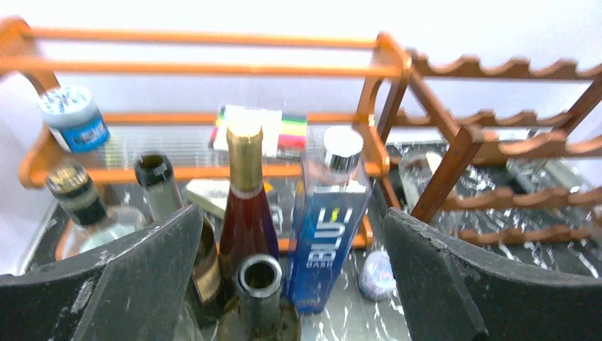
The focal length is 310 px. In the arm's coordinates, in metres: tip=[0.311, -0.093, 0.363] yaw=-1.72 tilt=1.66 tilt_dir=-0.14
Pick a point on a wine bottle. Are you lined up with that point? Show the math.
Wine bottle: at (103, 223)
Going straight down, the gripper lands at: (282, 267)
Error right in the picture ≈ -0.164 m
Error up in the picture ≈ 0.075 m
Picture right, in the arm's axes = (cos(yaw), sin(yaw)) = (cos(-1.72), sin(-1.72)) = (-0.149, -0.989)
Picture up, in the arm's axes = (-sin(yaw), cos(yaw)) = (0.989, -0.149)
Move = error right × picture right + error up × picture up = -0.164 × (-0.149, -0.989) + 0.075 × (0.989, -0.149) = (0.099, 0.151) m
Goal = tip + move = (0.311, -0.093) + (0.099, 0.151) = (0.410, 0.058) m
Length of the move = √(0.099² + 0.151²) = 0.181 m
Lined up (within 0.02 m)? 0.181 ≥ 0.02, so no
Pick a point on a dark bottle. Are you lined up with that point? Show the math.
Dark bottle: at (249, 238)
Going straight down, the gripper lands at: (282, 267)
Error right in the picture ≈ -0.028 m
Error up in the picture ≈ 0.082 m
Picture right, in the arm's axes = (cos(yaw), sin(yaw)) = (cos(-1.72), sin(-1.72)) = (-0.149, -0.989)
Picture up, in the arm's axes = (-sin(yaw), cos(yaw)) = (0.989, -0.149)
Move = error right × picture right + error up × picture up = -0.028 × (-0.149, -0.989) + 0.082 × (0.989, -0.149) = (0.085, 0.015) m
Goal = tip + move = (0.311, -0.093) + (0.085, 0.015) = (0.396, -0.078) m
Length of the move = √(0.085² + 0.015²) = 0.086 m
Lined up (within 0.02 m)? 0.086 ≥ 0.02, so no
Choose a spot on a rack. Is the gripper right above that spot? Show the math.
Rack: at (21, 58)
Going straight down, the gripper lands at: (282, 267)
Error right in the picture ≈ -0.289 m
Error up in the picture ≈ 0.229 m
Picture right, in the arm's axes = (cos(yaw), sin(yaw)) = (cos(-1.72), sin(-1.72)) = (-0.149, -0.989)
Picture up, in the arm's axes = (-sin(yaw), cos(yaw)) = (0.989, -0.149)
Move = error right × picture right + error up × picture up = -0.289 × (-0.149, -0.989) + 0.229 × (0.989, -0.149) = (0.270, 0.252) m
Goal = tip + move = (0.311, -0.093) + (0.270, 0.252) = (0.581, 0.159) m
Length of the move = √(0.270² + 0.252²) = 0.369 m
Lined up (within 0.02 m)? 0.369 ≥ 0.02, so no
